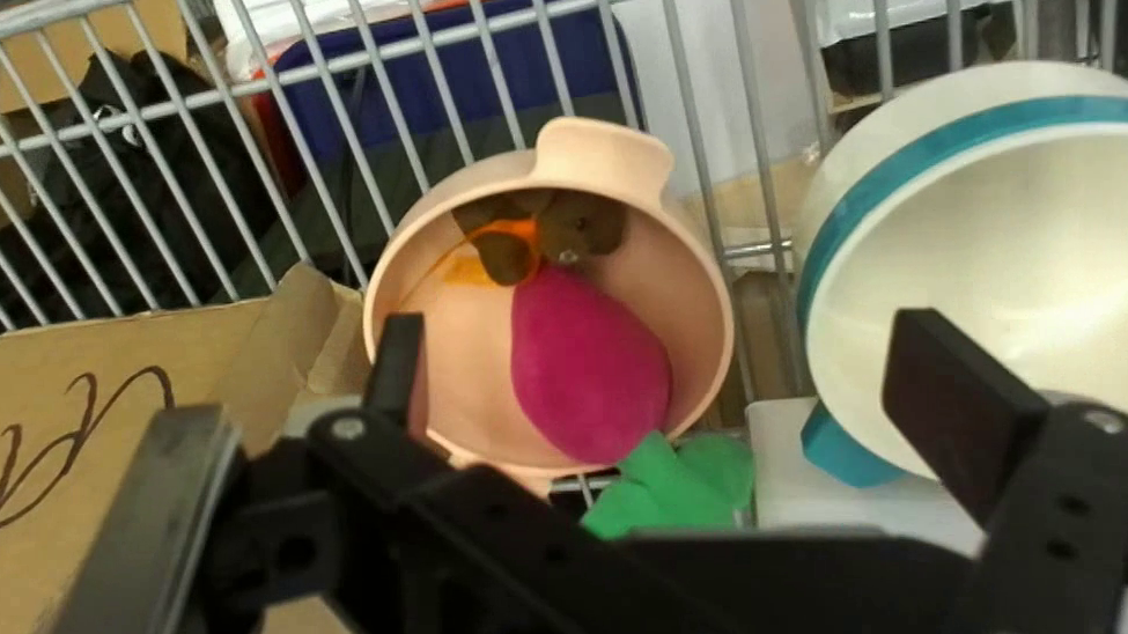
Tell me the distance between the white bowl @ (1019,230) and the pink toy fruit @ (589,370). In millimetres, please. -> Approximately 144 mm
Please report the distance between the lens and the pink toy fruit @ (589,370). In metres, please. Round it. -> Approximately 0.29 m
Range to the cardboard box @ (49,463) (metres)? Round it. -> Approximately 0.29 m
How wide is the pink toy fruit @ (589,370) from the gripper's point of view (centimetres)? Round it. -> Approximately 7 cm
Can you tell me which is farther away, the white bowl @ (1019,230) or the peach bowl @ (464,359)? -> The peach bowl
